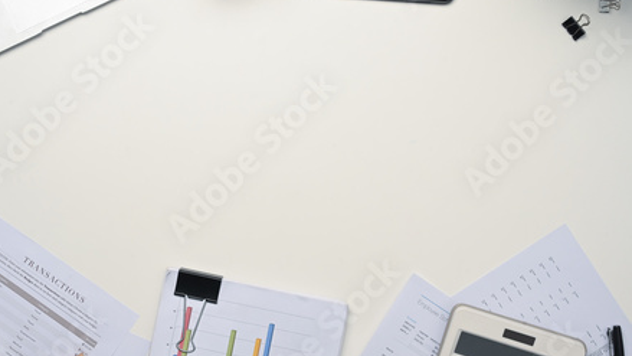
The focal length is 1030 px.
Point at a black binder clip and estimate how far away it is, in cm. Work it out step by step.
Pixel: (196, 291)
Edges: (186, 352), (200, 273)
Span in pixels = sqrt((200 - 186)^2 + (352 - 273)^2) = 80 px
Real span: about 9.3 cm
Depth = focal length * real span / span in pixels = 1030 * 9.3 / 80 = 119.7 cm
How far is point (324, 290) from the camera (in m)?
1.190
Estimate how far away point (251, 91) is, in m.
1.193
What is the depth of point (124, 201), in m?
1.200
